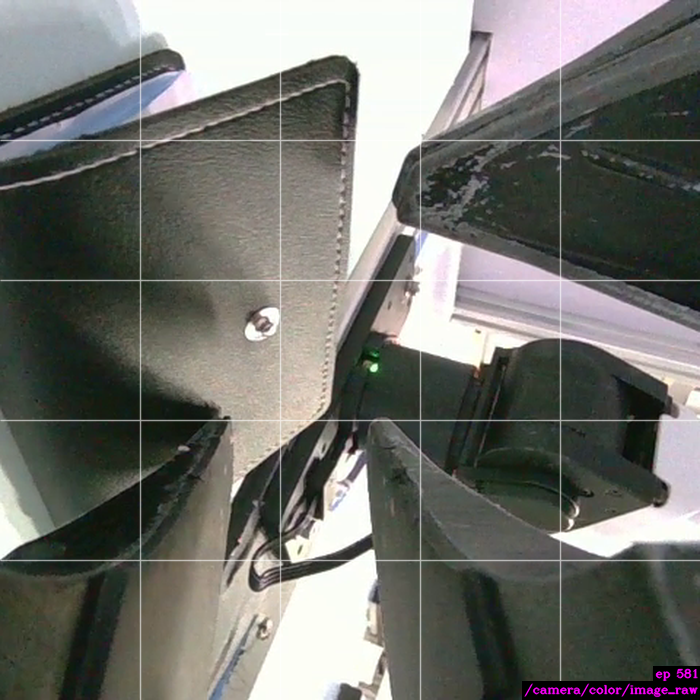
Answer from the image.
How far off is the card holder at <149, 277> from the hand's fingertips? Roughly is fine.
approx. 6 cm

